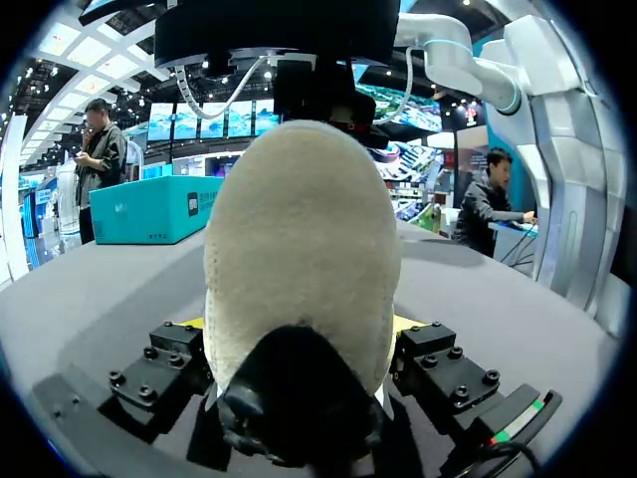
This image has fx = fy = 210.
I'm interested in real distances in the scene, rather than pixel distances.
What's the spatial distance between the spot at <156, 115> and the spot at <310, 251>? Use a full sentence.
The direct distance between the spot at <156, 115> and the spot at <310, 251> works out to 6.047 m.
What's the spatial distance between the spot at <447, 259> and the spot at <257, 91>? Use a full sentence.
The direct distance between the spot at <447, 259> and the spot at <257, 91> works out to 5.253 m.
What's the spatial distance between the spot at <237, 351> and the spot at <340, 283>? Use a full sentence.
The direct distance between the spot at <237, 351> and the spot at <340, 283> works out to 0.043 m.
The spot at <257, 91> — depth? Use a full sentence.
Seen from the camera, the spot at <257, 91> lies at a depth of 3.924 m.
